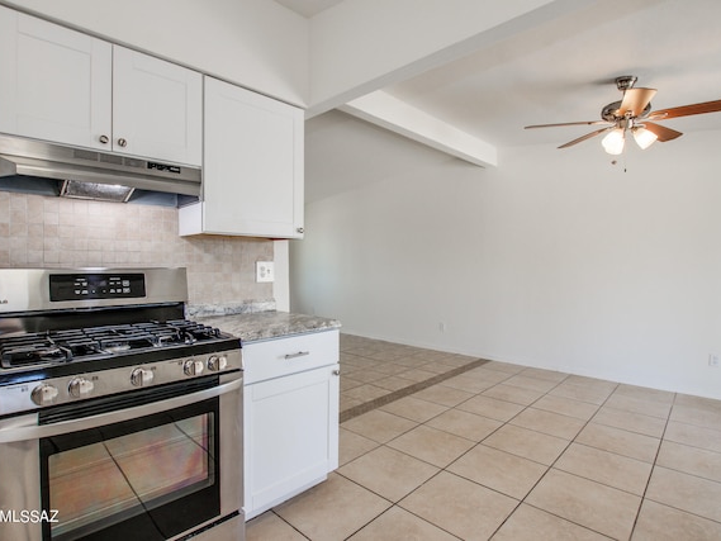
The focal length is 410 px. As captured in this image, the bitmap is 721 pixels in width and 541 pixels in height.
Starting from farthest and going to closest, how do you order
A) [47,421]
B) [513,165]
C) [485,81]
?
[513,165] > [485,81] > [47,421]

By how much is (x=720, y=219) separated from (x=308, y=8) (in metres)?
3.86

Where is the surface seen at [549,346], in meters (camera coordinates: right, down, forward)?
(2.10, 0.85, 4.55)

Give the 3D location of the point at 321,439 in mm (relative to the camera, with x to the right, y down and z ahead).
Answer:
(-201, 861, 2069)

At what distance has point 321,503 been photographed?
2044 mm

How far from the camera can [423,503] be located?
2.07m

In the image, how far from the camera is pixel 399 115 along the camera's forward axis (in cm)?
340

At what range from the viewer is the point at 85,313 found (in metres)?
1.79

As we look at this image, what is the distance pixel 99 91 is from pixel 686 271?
4647mm

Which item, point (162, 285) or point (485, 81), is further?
point (485, 81)

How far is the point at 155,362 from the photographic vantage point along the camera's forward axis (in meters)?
1.41

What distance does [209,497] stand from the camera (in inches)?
62.4

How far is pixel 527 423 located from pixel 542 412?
322 mm

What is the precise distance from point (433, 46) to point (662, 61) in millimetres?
1624

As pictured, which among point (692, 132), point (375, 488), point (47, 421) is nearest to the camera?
point (47, 421)

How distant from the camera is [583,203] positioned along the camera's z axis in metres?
4.27

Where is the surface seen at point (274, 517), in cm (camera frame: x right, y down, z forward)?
(-41, 118, 193)

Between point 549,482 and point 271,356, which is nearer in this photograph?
point 271,356

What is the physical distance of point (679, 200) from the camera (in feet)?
12.4

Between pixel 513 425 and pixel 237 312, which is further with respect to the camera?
pixel 513 425

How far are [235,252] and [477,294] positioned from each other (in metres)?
3.50

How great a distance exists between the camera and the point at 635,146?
3.95 metres

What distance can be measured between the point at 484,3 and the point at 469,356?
4.14 metres
